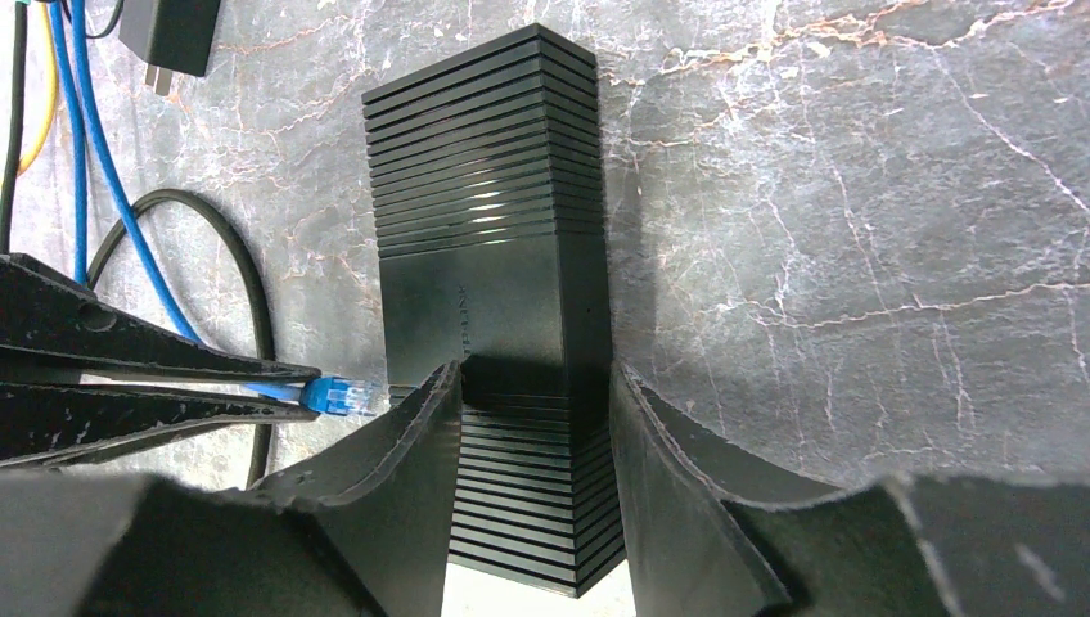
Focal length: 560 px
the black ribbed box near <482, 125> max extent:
14 centimetres
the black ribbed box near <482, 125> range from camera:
14 centimetres
